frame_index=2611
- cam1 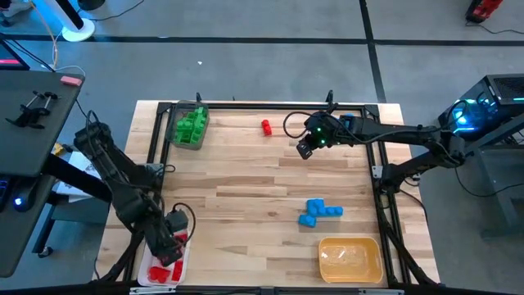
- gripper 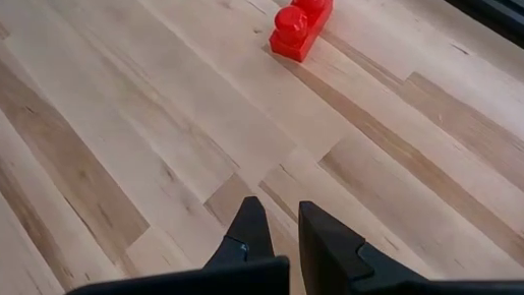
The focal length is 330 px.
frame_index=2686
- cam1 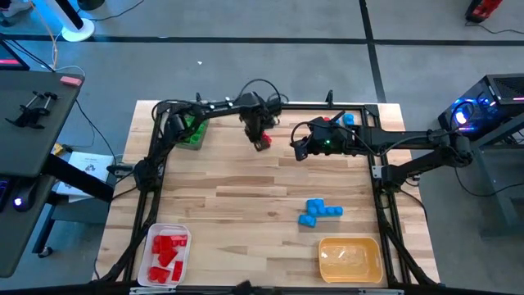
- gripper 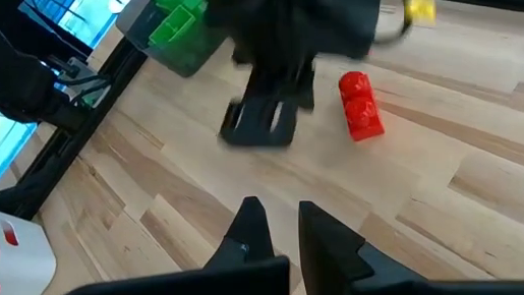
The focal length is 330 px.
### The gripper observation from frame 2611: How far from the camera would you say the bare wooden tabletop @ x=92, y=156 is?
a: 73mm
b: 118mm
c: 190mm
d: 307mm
d

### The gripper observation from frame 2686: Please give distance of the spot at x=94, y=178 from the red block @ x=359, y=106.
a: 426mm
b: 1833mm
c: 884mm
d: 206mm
a

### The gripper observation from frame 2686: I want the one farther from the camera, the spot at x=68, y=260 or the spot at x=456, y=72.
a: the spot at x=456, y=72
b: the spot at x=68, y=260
b

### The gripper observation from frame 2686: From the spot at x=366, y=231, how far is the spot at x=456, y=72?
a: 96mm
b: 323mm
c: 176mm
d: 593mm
c

